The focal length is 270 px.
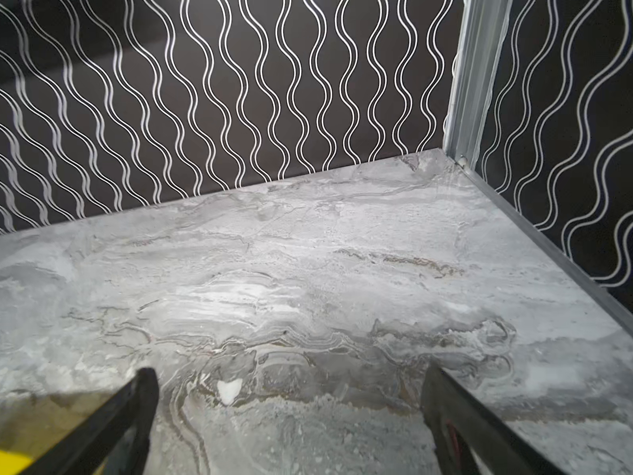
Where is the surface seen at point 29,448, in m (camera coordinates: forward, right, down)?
(0.192, -0.227, 0.156)

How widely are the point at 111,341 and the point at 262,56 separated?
0.39m

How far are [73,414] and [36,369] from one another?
83 millimetres

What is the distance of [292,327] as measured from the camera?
0.795 ft

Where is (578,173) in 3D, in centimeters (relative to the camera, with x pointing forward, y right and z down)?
(29.2, 26.2, -6.1)

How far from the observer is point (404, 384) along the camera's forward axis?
0.20m

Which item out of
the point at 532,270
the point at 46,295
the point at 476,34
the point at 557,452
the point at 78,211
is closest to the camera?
the point at 557,452

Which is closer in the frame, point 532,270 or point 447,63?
point 532,270

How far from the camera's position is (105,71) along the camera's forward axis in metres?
0.36

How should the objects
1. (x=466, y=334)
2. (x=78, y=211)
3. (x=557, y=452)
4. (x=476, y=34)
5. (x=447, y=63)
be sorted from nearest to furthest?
(x=557, y=452), (x=466, y=334), (x=476, y=34), (x=447, y=63), (x=78, y=211)

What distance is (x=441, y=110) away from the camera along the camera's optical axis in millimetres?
440

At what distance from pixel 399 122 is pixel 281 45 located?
21.6 cm

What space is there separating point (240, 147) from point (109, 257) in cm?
25.5

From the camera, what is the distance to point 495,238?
28.7cm

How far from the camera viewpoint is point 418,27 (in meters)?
0.37

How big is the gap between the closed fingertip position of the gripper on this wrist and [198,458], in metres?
0.14

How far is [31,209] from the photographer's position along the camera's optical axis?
47.7 centimetres

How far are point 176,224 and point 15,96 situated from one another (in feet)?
1.05

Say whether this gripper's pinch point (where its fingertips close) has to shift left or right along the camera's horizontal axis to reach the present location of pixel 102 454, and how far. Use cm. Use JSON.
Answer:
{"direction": "left", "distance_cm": 4.3}

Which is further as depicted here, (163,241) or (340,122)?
(340,122)

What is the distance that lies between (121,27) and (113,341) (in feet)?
1.27

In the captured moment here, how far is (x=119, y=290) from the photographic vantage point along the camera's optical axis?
0.31 meters

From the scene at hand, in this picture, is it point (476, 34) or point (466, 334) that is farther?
point (476, 34)

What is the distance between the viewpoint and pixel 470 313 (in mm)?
232

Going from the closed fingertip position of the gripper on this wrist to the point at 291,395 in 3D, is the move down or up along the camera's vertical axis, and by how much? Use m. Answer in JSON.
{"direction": "down", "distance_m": 0.063}

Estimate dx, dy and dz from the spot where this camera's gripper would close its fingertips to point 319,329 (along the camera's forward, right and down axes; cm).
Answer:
(14.3, 1.1, 2.7)

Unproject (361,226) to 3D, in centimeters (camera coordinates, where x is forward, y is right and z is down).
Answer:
(33.0, 5.3, -1.3)
